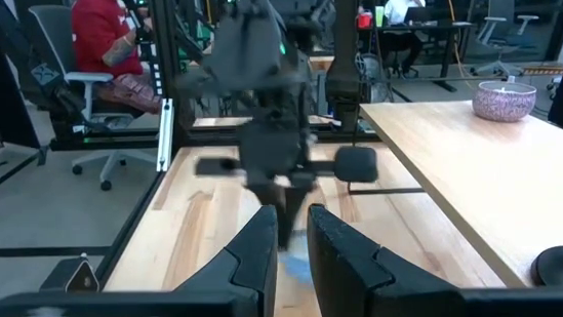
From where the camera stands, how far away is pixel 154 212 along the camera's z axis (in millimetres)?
488

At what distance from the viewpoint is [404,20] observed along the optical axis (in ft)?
12.980

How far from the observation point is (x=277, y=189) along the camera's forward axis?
0.327 meters

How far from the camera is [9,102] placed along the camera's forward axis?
8.382ft

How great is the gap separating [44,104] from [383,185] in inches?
26.43

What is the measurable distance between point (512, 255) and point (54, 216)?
7.443ft

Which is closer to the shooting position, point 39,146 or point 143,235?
point 143,235

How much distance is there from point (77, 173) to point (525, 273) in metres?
2.751

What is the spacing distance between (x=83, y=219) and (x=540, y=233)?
2152mm

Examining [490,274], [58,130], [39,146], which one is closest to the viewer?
[490,274]

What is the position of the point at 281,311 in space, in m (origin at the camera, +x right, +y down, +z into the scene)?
(0.000, 0.154, 0.333)

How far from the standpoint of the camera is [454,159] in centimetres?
31.2

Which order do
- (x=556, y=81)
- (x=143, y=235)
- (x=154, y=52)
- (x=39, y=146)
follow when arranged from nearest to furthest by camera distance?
1. (x=143, y=235)
2. (x=154, y=52)
3. (x=39, y=146)
4. (x=556, y=81)

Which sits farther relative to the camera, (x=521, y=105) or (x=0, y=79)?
(x=0, y=79)

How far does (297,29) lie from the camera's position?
320mm

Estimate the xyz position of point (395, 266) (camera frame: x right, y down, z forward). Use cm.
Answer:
(2.3, 2.2, 6.7)

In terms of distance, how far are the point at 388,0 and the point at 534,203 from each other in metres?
4.342

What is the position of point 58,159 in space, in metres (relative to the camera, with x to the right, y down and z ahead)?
(-1.800, 0.008, 2.611)

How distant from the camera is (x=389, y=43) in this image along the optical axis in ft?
13.719

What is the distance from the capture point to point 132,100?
5.832ft

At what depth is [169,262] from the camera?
0.396 meters

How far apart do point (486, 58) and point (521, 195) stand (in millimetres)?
5268

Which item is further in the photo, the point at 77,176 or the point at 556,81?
the point at 556,81
